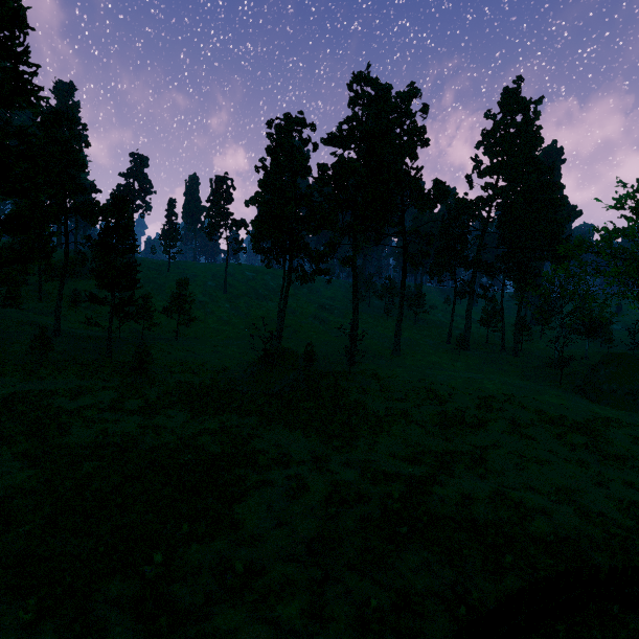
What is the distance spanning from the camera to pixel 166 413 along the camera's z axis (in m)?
22.7

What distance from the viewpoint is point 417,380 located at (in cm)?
3745

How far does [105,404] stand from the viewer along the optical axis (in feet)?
78.0

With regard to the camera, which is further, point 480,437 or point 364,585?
point 480,437

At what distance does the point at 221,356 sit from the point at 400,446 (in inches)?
1089

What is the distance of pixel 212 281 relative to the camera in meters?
76.6

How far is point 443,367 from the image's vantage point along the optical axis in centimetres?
4629

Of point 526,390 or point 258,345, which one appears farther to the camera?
point 258,345

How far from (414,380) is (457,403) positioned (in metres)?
7.19

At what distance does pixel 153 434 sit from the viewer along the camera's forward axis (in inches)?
753

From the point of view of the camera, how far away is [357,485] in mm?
14091

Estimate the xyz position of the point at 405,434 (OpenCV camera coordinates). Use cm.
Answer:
(589, 792, 2319)

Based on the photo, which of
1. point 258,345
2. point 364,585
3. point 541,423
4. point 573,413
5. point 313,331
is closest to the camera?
point 364,585

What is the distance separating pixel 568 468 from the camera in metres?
20.2

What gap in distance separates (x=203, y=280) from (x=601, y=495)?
73.7m

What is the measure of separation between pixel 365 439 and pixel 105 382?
891 inches

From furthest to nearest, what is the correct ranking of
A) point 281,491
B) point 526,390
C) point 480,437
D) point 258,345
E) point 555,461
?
point 258,345, point 526,390, point 480,437, point 555,461, point 281,491

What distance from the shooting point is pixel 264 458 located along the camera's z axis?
17.8 meters

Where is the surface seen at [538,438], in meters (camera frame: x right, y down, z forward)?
(15.53, 8.48, 24.04)

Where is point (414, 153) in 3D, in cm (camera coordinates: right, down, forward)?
(1258, -2205, 4425)

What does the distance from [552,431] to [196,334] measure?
1835 inches

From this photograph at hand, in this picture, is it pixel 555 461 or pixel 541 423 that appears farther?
pixel 541 423

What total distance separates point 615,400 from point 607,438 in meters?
12.0
